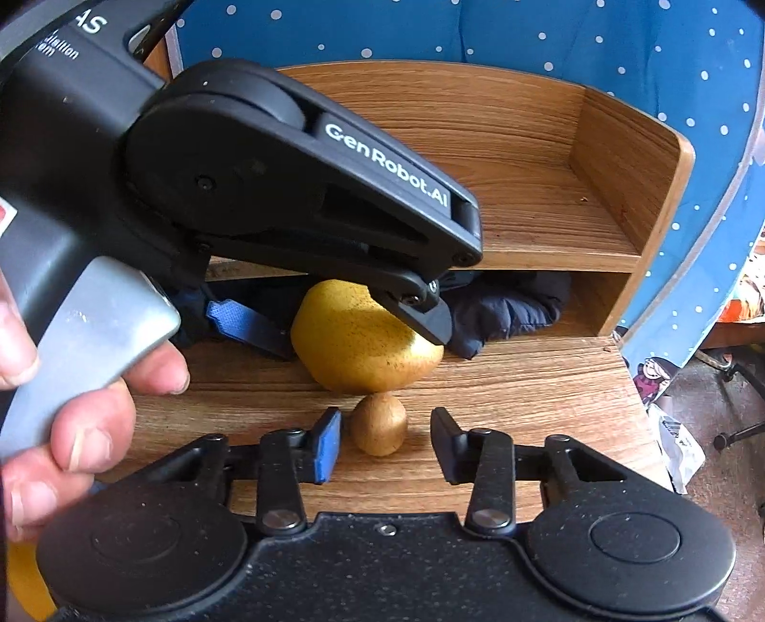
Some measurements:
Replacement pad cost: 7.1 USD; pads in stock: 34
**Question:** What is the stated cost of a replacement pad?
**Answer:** The replacement pad costs 7.1 USD.

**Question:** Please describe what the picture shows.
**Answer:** A hand holds a black gripper device over a wooden surface, with a small round brown object between its jaws, a larger yellow fruit-like object behind it and a wooden shelf in the background.

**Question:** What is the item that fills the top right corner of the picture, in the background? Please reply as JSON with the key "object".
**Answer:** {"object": "blue fabric with white dots"}

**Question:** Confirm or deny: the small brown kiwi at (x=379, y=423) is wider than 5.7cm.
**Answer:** no

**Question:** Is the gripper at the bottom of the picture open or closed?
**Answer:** The gripper is open.

